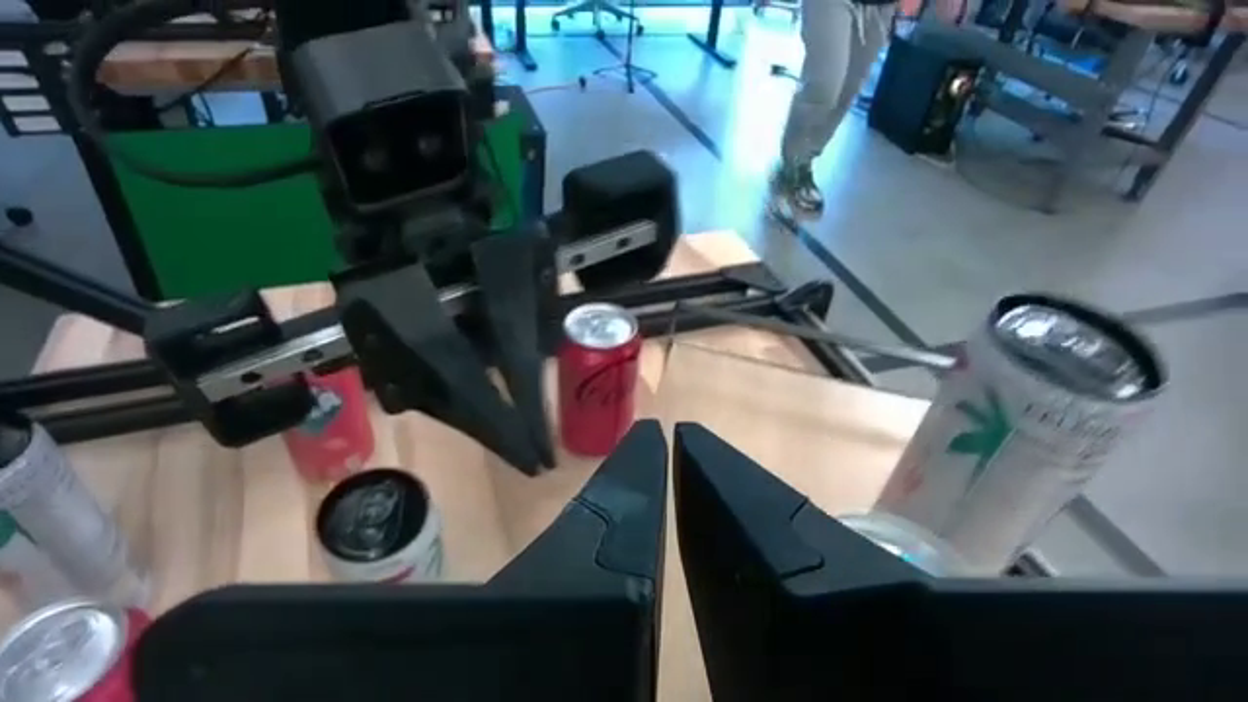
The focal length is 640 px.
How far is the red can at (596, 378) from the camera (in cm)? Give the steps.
Physical size ≈ 5.9 cm
Endpoints: (559, 376), (636, 382)
Size in pixels = √((636 - 559)² + (382 - 376)²) = 77 px
Depth = focal length × physical size / size in pixels = 640 × 5.9 / 77 = 49.0 cm
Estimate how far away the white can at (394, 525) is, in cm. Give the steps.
Physical size ≈ 5.7 cm
Endpoints: (316, 525), (441, 525)
Size in pixels = 441 - 316 = 125 px
Depth = focal length × physical size / size in pixels = 640 × 5.7 / 125 = 29.2 cm
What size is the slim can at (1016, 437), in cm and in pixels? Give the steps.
Physical size ≈ 9.7 cm
Endpoints: (947, 541), (1100, 312)
Size in pixels = √((1100 - 947)² + (541 - 312)²) = 275 px
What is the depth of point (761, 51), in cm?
412.8
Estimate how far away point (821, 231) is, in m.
2.49
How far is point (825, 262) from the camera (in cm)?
232.4
